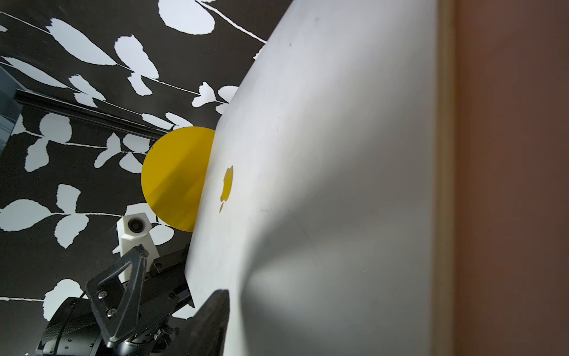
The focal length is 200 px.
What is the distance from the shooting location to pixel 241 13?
0.309 meters

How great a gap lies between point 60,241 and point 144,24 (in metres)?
0.598

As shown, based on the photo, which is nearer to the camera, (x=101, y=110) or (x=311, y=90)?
(x=311, y=90)

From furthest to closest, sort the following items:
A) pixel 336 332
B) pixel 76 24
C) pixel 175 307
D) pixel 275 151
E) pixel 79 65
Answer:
pixel 79 65
pixel 76 24
pixel 175 307
pixel 275 151
pixel 336 332

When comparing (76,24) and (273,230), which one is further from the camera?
(76,24)

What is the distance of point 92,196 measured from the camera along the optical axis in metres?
0.604

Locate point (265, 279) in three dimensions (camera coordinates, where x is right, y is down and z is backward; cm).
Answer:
(-0.8, 4.4, -9.7)

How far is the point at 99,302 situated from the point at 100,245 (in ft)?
1.816

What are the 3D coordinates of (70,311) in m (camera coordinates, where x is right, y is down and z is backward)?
(-0.244, 0.139, -0.229)

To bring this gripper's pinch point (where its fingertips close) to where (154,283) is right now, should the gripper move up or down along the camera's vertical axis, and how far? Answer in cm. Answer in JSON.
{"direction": "down", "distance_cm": 6.0}

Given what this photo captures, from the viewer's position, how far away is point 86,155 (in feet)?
2.016

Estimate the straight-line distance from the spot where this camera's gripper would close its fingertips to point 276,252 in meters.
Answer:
0.019

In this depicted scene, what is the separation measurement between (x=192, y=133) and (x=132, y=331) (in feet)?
1.055

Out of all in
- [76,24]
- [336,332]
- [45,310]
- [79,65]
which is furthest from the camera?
[45,310]

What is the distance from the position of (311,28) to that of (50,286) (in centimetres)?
83.4

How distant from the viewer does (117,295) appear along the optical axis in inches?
7.66

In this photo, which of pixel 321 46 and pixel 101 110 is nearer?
pixel 321 46

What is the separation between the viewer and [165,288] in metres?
0.233

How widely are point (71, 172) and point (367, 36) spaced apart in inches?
33.11

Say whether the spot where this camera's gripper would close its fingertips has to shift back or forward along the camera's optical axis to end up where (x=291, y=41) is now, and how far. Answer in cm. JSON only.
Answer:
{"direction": "forward", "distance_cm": 2.3}

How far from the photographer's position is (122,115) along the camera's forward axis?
0.632 m

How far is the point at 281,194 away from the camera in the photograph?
0.098 metres

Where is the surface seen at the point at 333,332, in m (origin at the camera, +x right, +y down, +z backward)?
(0.016, 0.045, -0.064)

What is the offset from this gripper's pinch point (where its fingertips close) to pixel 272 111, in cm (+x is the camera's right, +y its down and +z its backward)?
(-0.6, -9.0, -2.4)

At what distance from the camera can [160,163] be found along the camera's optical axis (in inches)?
15.13

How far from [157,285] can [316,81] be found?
26.6 cm

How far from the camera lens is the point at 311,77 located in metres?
0.088
